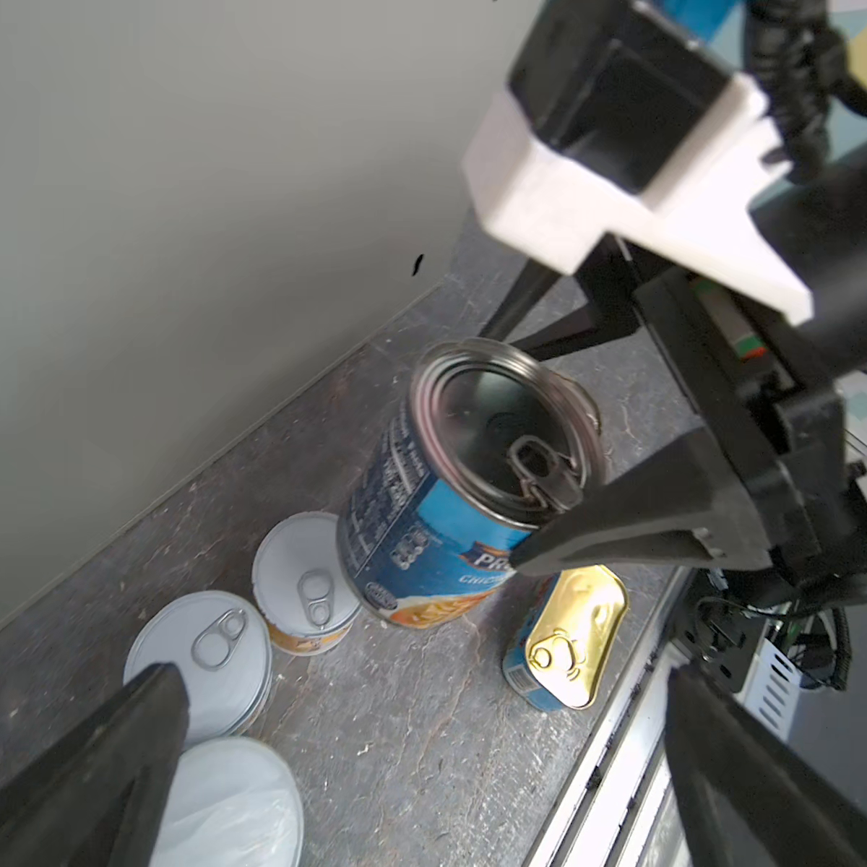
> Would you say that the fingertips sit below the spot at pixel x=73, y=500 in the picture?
Yes.
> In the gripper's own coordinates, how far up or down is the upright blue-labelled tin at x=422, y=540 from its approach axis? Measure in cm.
Down: 3.3 centimeters.
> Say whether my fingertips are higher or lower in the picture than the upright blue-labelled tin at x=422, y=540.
Lower.
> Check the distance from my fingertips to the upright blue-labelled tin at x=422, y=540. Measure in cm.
8.9 centimeters.
